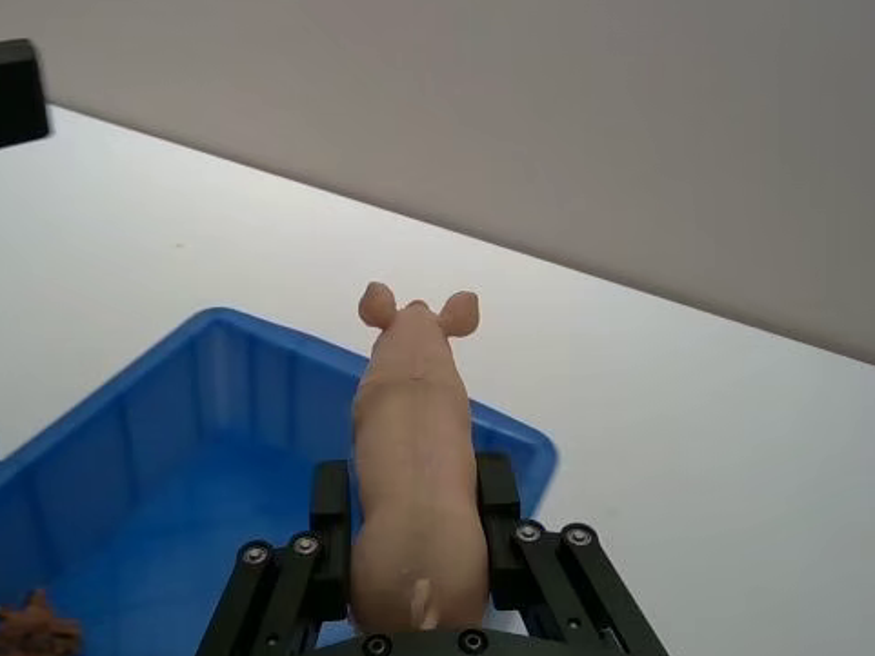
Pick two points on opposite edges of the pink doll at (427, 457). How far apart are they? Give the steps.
True size ≈ 2.6 cm
Edge pixels: (355, 457), (472, 457)
Apparent size = 472 - 355 = 117 px
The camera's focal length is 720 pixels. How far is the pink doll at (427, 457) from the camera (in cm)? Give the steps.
Depth = focal length * true size / apparent size = 720 * 2.6 / 117 = 16.0 cm
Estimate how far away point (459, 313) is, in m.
0.183
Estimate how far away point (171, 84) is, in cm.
65.1
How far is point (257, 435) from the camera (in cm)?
36.8
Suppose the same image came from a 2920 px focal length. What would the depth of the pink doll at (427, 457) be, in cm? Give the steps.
Depth = focal length * true size / apparent size = 2920 * 2.6 / 117 = 64.9 cm
